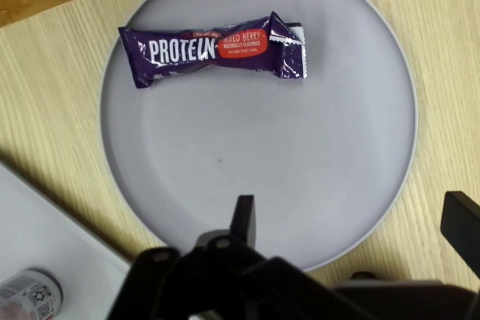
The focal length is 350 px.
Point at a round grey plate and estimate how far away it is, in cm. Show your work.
Position in the image: (271, 133)
Edge pixels: (101, 135), (416, 135)
Size in the image = 416 - 101 = 315 px
Real size: about 26.8 cm
Depth = focal length * real size / size in the image = 350 * 26.8 / 315 = 29.8 cm
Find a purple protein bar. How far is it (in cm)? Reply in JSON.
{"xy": [209, 49], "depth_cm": 27.1}
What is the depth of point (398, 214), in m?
0.30
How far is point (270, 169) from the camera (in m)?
0.30
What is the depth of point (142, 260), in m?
0.11
